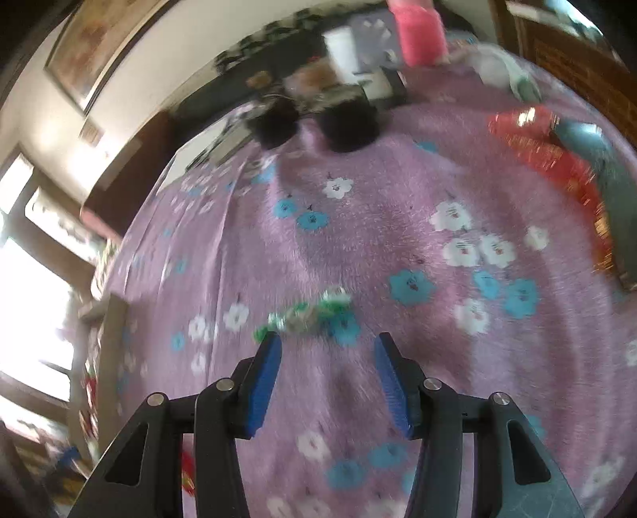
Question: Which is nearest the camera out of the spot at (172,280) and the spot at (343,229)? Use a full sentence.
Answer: Of the two, the spot at (172,280) and the spot at (343,229), the one nearest the camera is the spot at (343,229).

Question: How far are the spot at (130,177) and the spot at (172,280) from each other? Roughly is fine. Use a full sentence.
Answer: The distance separating the spot at (130,177) and the spot at (172,280) is roughly 1386mm.

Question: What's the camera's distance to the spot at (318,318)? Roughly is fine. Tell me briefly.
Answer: The depth at the spot at (318,318) is 155mm.

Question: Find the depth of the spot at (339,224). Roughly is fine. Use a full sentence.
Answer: The distance between the lens and the spot at (339,224) is 184mm.

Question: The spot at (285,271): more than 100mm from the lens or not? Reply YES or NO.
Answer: YES

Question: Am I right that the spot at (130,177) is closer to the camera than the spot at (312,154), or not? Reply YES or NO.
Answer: NO

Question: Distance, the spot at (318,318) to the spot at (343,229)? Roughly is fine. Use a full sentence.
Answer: The direct distance between the spot at (318,318) and the spot at (343,229) works out to 68mm.

